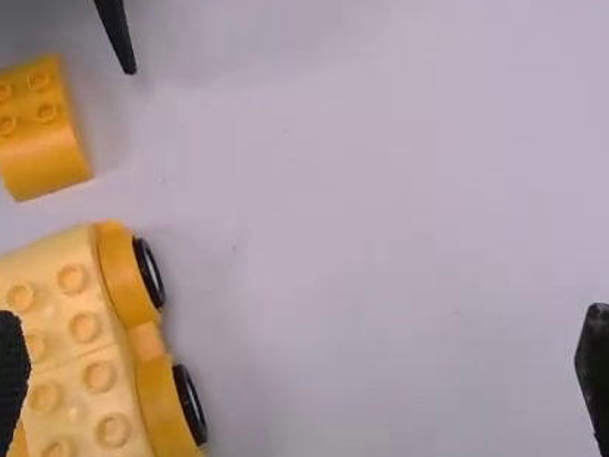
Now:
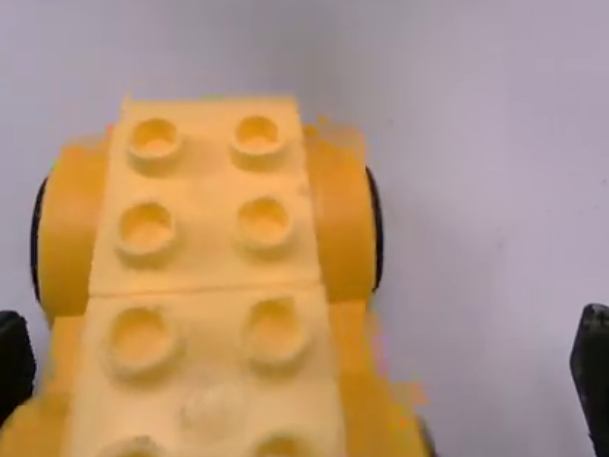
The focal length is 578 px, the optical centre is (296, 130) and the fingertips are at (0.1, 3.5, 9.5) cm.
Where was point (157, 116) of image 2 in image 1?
[16, 284]
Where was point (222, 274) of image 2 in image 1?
[70, 354]
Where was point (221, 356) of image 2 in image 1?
[76, 392]
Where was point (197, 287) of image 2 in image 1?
[59, 363]
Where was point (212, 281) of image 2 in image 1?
[66, 359]
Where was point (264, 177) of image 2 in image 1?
[78, 295]
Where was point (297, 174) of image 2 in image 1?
[94, 287]
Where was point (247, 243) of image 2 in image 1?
[77, 337]
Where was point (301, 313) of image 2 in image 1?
[107, 362]
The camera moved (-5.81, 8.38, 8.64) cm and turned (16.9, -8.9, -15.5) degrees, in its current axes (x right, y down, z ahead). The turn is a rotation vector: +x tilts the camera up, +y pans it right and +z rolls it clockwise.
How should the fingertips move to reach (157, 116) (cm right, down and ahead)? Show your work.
Same point in image 1: (16, 284)
Lens distortion: small
Without the rotation = (16, 284) rotated by (-16.9, 8.9, 15.5) degrees = (41, 391)
Parallax in y = 391 - 116 = 275 px
Pixels from centre = 391 - 130 = 261 px
Depth = (focal length * move down - pixels from centre * move ahead) / parallax = (578 * 8.38 - 261 * 8.64) / 275 = (4843.64 - 2255.04) / 275 = 2588.6 / 275 = 9.4 cm
Right of the camera = (x - centre x) * depth / focal length = (157 - 296) * 9.4 / 578 = -2.3 cm
Down from the camera = (y - centre y) * depth / focal length = (116 - 130) * 9.4 / 578 = -0.2 cm
From the fingertips = (right, down, depth) - fingertips = (-2.3, -0.2, 9.4) - (0.1, 3.5, 9.5) = (-2.4, -3.7, -0.1) cm
Between the fingers? no
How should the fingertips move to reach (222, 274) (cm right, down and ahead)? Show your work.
Same point in image 1: (70, 354)
Lens distortion: small
Without the rotation = (70, 354) rotated by (-16.9, 8.9, 15.5) degrees = (62, 489)
Parallax in y = 489 - 274 = 215 px
Pixels from centre = 489 - 130 = 359 px
Depth = (focal length * move down - pixels from centre * move ahead) / parallax = (578 * 8.38 - 359 * 8.64) / 215 = (4843.64 - 3101.76) / 215 = 1741.88 / 215 = 8.1 cm
Right of the camera = (x - centre x) * depth / focal length = (222 - 296) * 8.1 / 578 = -1.0 cm
Down from the camera = (y - centre y) * depth / focal length = (274 - 130) * 8.1 / 578 = 2.0 cm
From the fingertips = (right, down, depth) - fingertips = (-1.0, 2.0, 8.1) - (0.1, 3.5, 9.5) = (-1.1, -1.5, -1.4) cm
Between the fingers? no
